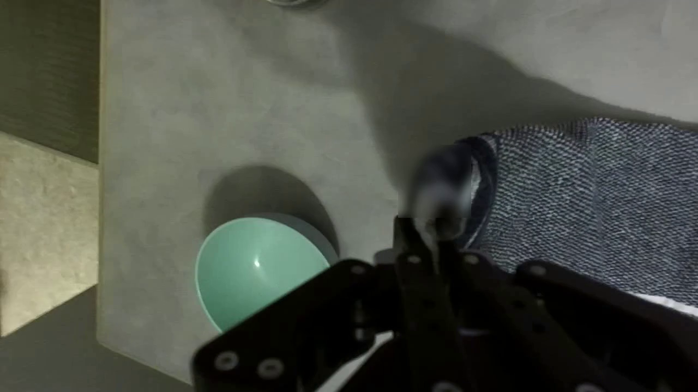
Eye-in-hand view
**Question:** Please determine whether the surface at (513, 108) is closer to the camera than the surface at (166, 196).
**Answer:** yes

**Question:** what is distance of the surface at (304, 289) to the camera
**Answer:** around 11.0 centimeters

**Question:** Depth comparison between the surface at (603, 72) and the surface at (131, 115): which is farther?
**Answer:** the surface at (131, 115)

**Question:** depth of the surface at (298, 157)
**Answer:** around 41.5 centimeters

